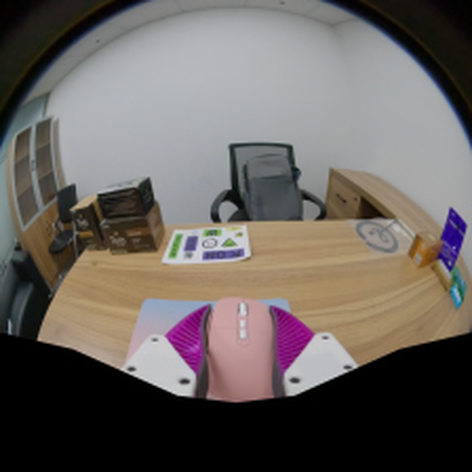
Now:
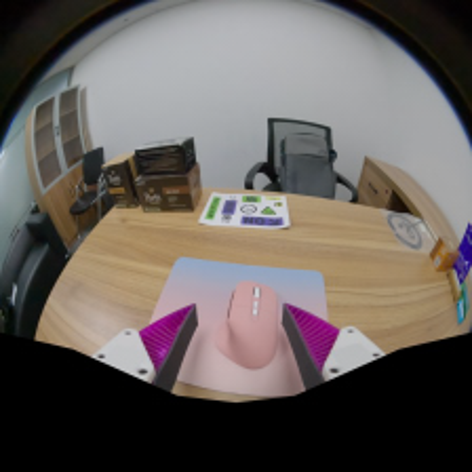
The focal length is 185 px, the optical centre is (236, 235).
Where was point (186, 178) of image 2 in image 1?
[146, 219]
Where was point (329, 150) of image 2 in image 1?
[292, 168]
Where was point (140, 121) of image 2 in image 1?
[107, 156]
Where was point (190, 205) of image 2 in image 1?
[153, 245]
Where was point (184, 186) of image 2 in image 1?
[145, 228]
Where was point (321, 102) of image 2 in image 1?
[281, 120]
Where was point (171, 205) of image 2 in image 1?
[136, 246]
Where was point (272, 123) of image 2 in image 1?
[234, 148]
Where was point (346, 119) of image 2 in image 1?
[308, 133]
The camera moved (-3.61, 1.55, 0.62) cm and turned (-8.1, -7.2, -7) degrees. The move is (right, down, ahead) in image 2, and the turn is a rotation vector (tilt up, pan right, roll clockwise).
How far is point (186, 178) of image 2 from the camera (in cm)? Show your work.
Match in image 1: (146, 219)
Lens distortion: too large to triangulate
Estimated depth ≈ 39.7 cm
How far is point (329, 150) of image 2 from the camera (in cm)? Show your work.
Match in image 1: (292, 168)
Lens distortion: too large to triangulate
Estimated depth ≈ 93.3 cm
